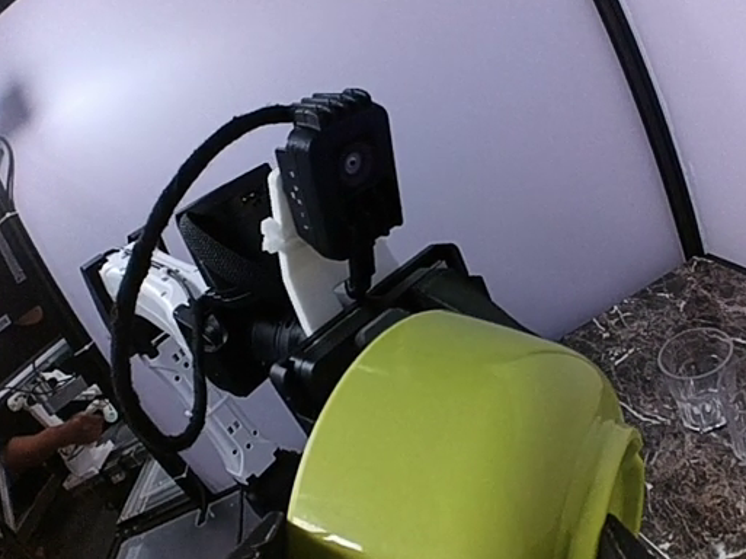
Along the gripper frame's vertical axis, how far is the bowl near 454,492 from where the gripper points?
up by 0.8 inches
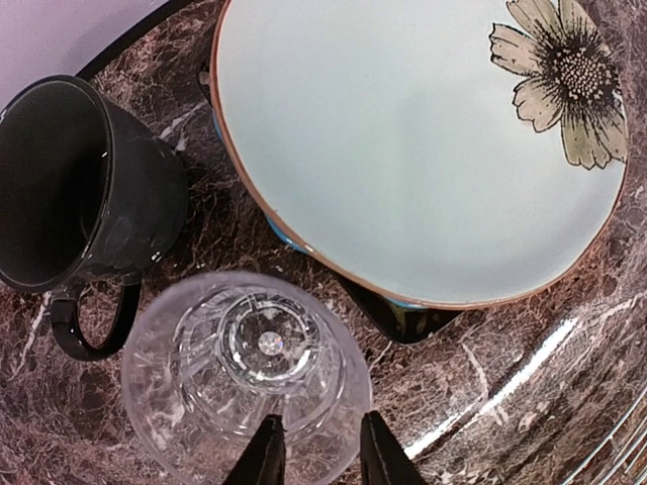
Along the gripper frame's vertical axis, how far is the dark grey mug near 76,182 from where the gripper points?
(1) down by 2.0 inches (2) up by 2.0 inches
(2) up by 2.0 inches
